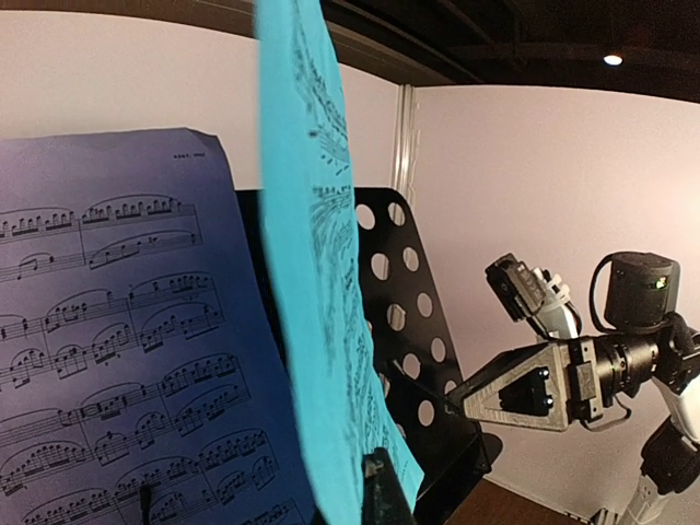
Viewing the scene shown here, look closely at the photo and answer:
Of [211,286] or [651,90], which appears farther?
[651,90]

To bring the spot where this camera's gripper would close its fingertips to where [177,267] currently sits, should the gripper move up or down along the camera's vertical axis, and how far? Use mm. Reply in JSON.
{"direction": "up", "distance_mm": 56}

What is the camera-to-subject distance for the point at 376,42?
2867 millimetres

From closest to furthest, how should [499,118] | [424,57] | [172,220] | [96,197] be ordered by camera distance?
[96,197], [172,220], [499,118], [424,57]

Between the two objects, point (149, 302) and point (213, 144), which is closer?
point (149, 302)

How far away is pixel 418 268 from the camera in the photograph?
33.3cm

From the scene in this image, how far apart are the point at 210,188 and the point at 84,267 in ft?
0.288

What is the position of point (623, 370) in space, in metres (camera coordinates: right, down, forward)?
(0.221, 0.080, 0.245)

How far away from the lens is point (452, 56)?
309.3 cm

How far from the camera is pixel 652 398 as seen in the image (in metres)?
0.573

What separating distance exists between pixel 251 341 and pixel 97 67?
0.476 metres

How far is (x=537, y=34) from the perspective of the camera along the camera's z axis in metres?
2.395

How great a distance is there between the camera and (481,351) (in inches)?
33.49

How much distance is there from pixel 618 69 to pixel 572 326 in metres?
3.434

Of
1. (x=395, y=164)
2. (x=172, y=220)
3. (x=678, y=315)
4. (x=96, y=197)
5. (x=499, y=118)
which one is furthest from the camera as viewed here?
(x=395, y=164)

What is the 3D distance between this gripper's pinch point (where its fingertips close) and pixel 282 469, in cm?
12.1

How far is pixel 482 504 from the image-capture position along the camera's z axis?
2.368ft

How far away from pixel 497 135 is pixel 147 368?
78.2 cm

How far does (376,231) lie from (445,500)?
226 millimetres

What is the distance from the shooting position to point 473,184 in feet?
2.600

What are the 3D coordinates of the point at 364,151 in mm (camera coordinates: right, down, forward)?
(12, -277, 805)

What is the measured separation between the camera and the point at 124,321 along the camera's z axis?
155 millimetres

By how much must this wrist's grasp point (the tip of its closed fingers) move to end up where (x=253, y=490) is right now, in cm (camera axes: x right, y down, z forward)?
(-5.9, 6.6, 7.9)

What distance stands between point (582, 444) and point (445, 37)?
10.841 feet

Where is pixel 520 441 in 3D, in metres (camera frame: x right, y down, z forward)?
(0.406, 0.422, 0.804)

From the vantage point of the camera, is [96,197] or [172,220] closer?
[96,197]

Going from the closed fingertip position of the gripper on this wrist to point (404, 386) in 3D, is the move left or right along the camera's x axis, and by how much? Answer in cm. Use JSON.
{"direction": "right", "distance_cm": 3.4}
